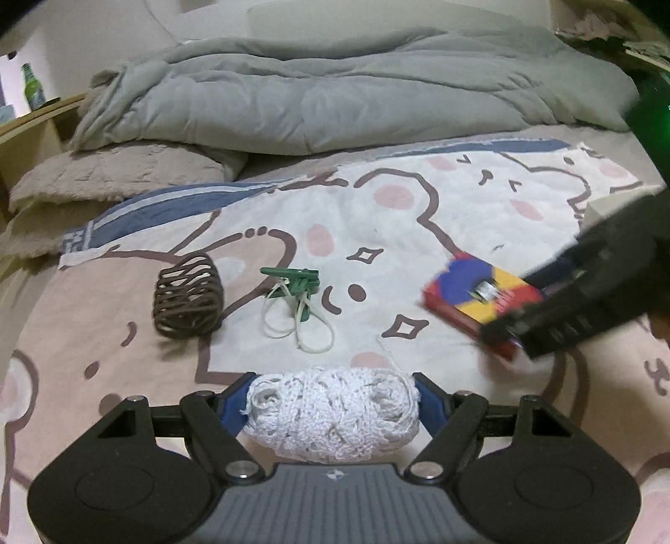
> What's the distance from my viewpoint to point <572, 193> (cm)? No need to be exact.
34 cm
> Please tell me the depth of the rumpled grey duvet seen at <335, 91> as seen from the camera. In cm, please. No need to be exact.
49 cm
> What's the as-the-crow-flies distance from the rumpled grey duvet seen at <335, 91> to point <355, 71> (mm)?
106 mm
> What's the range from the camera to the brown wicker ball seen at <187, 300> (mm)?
235 mm
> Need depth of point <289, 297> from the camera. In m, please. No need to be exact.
0.27 m
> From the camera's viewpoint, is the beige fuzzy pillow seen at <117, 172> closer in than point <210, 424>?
no
